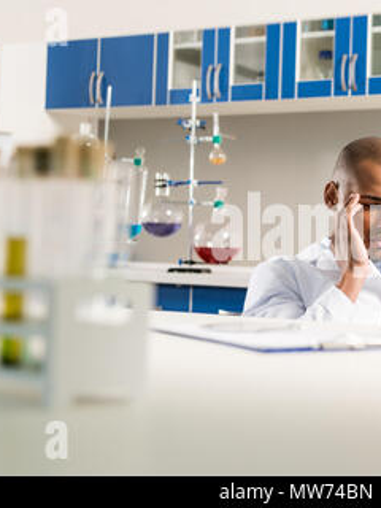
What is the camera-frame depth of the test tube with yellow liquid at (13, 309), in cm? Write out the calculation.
Edges: (16, 235), (10, 366)
Actual span parallel to the image plane ≈ 9.8 cm
Span in pixels = sqrt((16 - 10)^2 + (366 - 235)^2) = 131 px
Focal length ≈ 760 px
Depth = focal length * actual span / span in pixels = 760 * 9.8 / 131 = 56.9 cm
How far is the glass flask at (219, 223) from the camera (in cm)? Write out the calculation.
Edges: (217, 187), (216, 264)
Actual span parallel to the image plane ≈ 38.4 cm
Span in pixels = sqrt((217 - 216)^2 + (264 - 187)^2) = 77 px
Depth = focal length * actual span / span in pixels = 760 * 38.4 / 77 = 379.0 cm
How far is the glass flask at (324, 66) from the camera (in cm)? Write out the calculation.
Edges: (325, 49), (325, 79)
Actual span parallel to the image plane ≈ 14.8 cm
Span in pixels = 79 - 49 = 30 px
Depth = focal length * actual span / span in pixels = 760 * 14.8 / 30 = 374.9 cm
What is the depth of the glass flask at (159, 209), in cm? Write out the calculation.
Edges: (168, 175), (148, 233)
Actual span parallel to the image plane ≈ 27.9 cm
Span in pixels = sqrt((168 - 148)^2 + (233 - 175)^2) = 61 px
Depth = focal length * actual span / span in pixels = 760 * 27.9 / 61 = 347.6 cm
